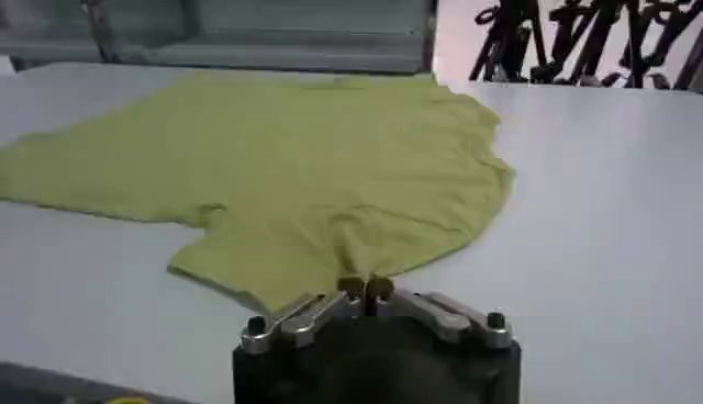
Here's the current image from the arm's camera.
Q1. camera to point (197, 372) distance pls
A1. In camera coordinates, point (197, 372) has a depth of 7.1 inches.

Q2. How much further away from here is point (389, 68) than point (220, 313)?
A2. The additional distance from the camera to point (389, 68), beyond point (220, 313), is 33.2 inches.

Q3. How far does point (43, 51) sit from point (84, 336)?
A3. The Euclidean distance from point (84, 336) to point (43, 51) measures 60.0 inches.

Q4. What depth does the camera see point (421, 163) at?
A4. The distance between the camera and point (421, 163) comes out to 14.2 inches.

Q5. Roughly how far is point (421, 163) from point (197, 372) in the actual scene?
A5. The real-world distance between point (421, 163) and point (197, 372) is approximately 10.4 inches.

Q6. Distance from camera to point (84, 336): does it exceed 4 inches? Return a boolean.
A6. True

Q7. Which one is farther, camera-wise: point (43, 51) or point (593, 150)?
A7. Ranking point (43, 51) and point (593, 150) by depth, the farther comes out as point (43, 51).

